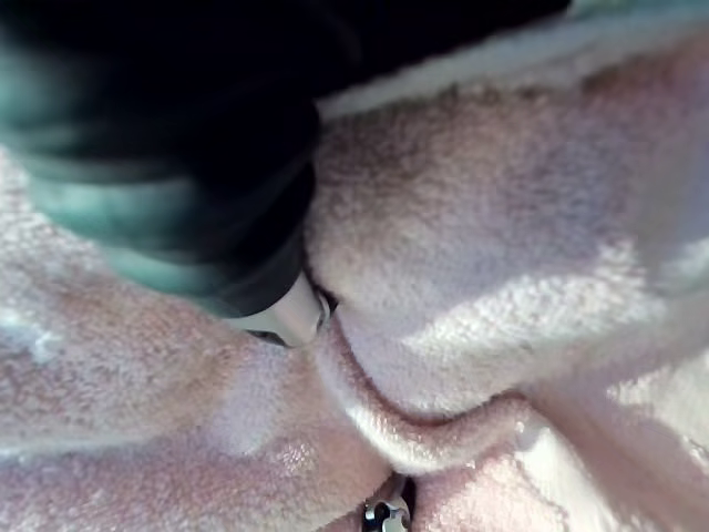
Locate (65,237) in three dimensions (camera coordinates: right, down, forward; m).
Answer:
(-0.063, -0.009, 0.077)

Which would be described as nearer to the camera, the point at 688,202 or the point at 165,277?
the point at 165,277

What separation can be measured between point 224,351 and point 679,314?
0.138 meters

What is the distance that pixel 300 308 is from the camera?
3.06 inches

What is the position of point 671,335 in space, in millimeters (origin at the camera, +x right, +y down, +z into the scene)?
(113, 19, 114)

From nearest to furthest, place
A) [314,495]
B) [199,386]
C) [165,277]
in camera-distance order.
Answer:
[165,277] → [199,386] → [314,495]

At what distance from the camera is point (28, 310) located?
79 mm

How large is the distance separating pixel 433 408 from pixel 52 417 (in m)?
0.100

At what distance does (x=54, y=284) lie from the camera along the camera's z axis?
3.09 inches

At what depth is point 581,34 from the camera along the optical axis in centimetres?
8.5

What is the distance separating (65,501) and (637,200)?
0.177m

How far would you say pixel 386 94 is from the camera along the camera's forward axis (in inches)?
3.53

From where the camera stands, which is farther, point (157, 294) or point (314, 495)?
point (314, 495)

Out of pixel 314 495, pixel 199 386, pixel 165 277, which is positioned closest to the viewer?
pixel 165 277

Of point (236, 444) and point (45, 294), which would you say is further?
point (236, 444)

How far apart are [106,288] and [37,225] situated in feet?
0.074

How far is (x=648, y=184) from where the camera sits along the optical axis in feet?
0.312

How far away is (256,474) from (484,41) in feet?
0.443

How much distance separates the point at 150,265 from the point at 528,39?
10.4 centimetres

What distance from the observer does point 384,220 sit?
0.082m

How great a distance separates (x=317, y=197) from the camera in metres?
0.076

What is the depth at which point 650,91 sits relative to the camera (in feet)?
0.287

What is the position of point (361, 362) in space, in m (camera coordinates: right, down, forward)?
(0.005, 0.024, 0.097)
